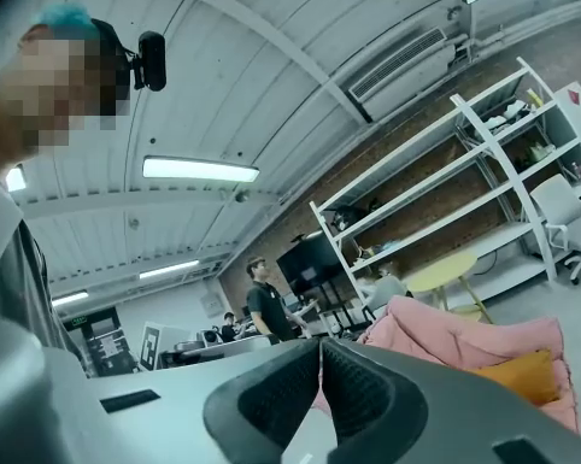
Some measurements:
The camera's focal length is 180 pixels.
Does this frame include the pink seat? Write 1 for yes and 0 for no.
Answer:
1
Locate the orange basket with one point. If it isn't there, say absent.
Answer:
absent
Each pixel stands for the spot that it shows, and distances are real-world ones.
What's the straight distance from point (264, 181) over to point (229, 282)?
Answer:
Approx. 3.48 meters
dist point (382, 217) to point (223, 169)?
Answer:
Approx. 2.00 meters
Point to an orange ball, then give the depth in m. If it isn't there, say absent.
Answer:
absent
